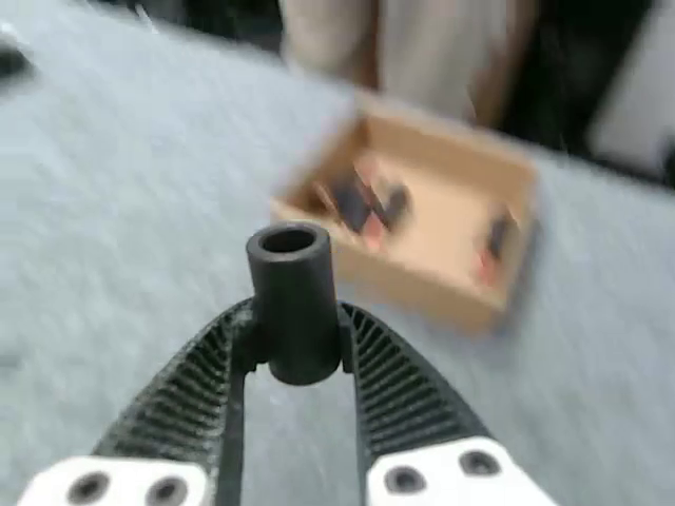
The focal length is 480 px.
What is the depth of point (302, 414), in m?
0.26
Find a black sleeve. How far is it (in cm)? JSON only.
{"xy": [294, 300], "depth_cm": 11.6}
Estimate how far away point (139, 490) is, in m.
0.07
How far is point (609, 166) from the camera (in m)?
1.39
